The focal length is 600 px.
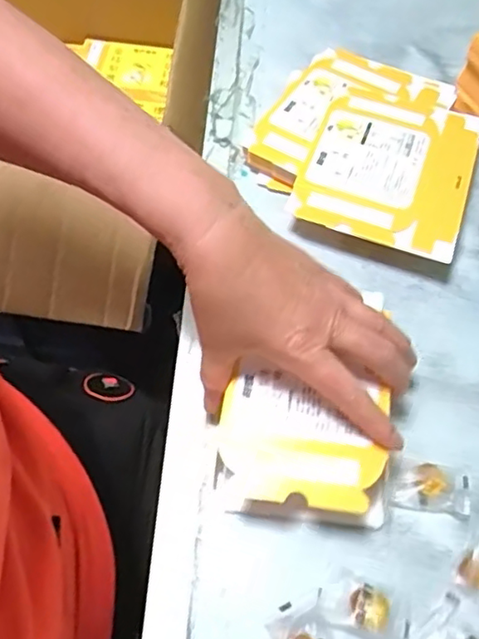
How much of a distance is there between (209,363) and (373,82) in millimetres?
339

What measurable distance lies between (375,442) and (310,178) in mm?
237

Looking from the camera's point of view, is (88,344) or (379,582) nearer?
(379,582)

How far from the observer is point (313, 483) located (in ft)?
1.168

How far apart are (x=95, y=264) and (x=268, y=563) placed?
0.283 metres

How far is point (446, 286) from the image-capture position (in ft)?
1.572

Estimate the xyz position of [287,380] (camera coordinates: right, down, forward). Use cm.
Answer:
(3.1, 3.9, 39.0)

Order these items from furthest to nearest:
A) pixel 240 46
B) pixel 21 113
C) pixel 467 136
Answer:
pixel 240 46, pixel 467 136, pixel 21 113

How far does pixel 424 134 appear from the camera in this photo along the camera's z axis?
517 mm

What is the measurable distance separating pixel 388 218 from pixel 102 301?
0.252 meters

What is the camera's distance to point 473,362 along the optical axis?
17.46 inches

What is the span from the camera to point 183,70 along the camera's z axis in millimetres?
633

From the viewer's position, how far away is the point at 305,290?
356mm

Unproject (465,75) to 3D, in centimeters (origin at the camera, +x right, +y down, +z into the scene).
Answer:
(22.2, -24.0, 56.6)

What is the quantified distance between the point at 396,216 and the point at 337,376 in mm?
183

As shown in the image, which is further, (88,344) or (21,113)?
(88,344)

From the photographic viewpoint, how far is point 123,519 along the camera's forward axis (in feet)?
1.519

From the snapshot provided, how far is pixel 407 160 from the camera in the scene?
0.503 meters

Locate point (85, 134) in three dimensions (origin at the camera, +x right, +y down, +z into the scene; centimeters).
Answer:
(-8.4, -10.2, 32.7)

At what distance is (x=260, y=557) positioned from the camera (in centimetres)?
37.7

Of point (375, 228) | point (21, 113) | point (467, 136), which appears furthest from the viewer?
point (467, 136)

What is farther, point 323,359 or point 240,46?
point 240,46

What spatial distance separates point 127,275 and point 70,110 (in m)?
0.208
